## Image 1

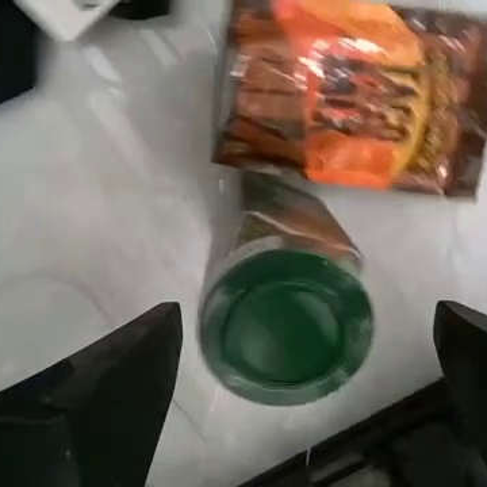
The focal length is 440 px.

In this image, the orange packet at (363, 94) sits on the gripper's right.
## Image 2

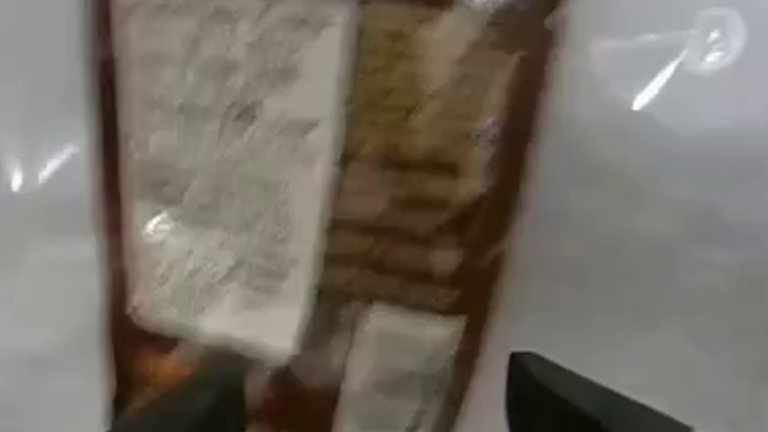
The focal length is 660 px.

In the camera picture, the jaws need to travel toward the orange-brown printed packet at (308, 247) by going up.
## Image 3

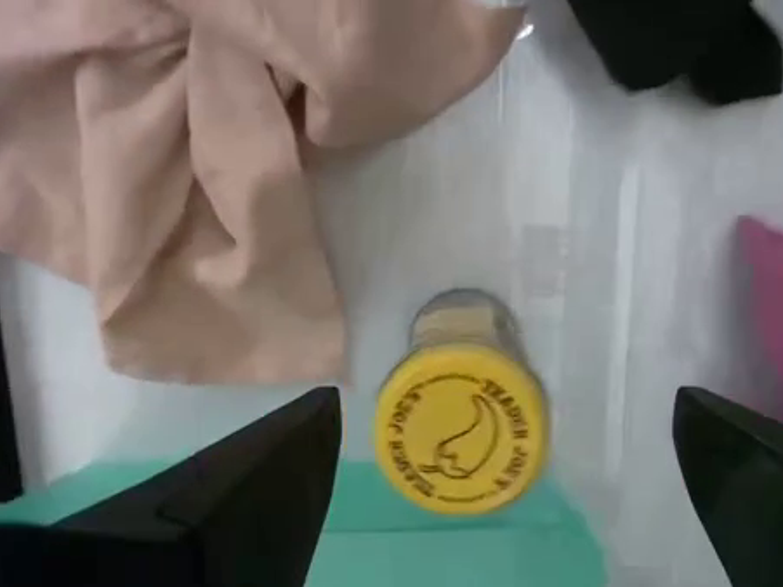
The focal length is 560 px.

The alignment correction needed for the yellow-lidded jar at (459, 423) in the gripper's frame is 0.4 inches to the left and 0.8 inches down.
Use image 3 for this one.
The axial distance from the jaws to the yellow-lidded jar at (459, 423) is 1.3 inches.
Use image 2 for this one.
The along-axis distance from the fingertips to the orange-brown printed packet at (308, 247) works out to 1.1 inches.
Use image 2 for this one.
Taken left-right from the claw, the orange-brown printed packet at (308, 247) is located 0.5 inches to the left.
